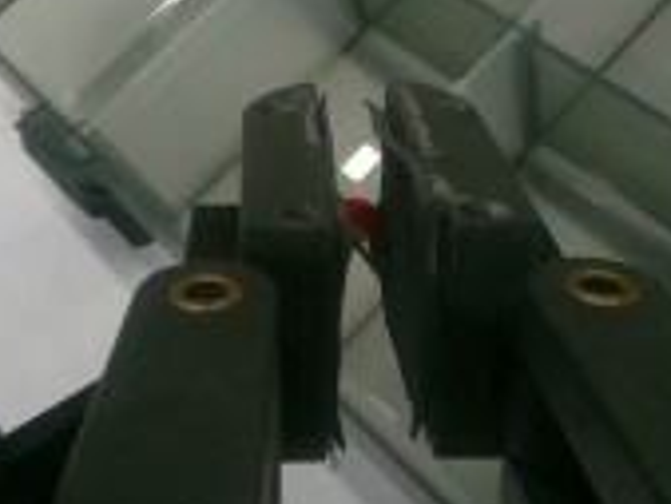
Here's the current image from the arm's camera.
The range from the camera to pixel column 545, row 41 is 14 cm.
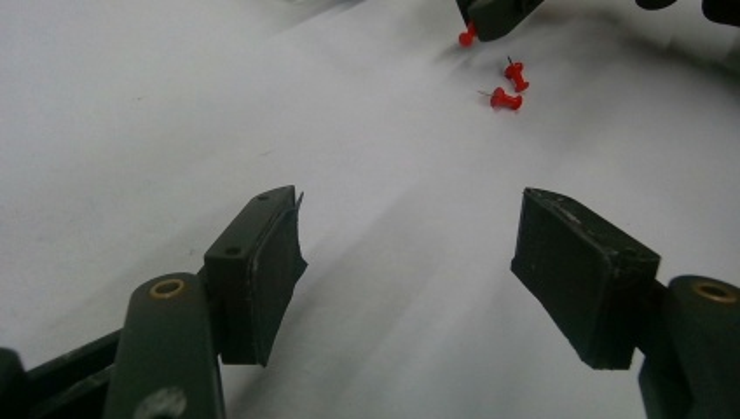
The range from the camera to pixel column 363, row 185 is 15 cm.
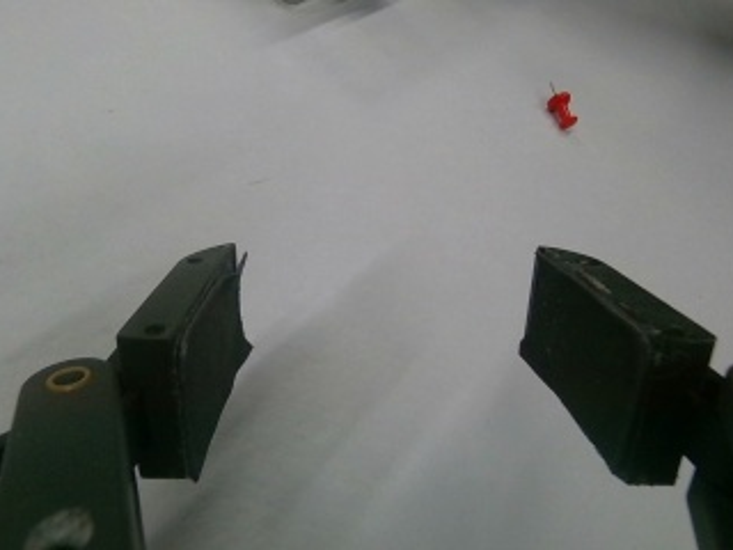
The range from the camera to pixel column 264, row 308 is 13 cm.
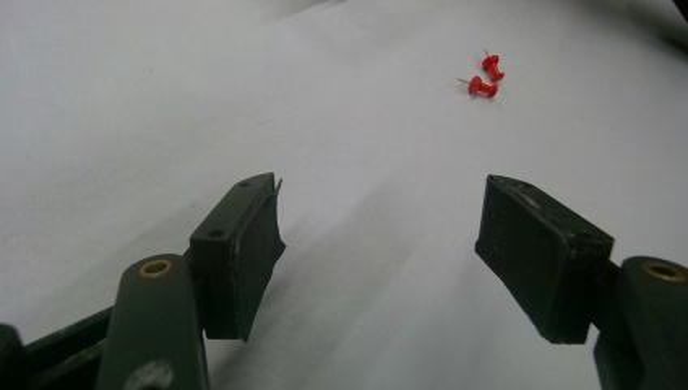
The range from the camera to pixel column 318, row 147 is 15 cm.
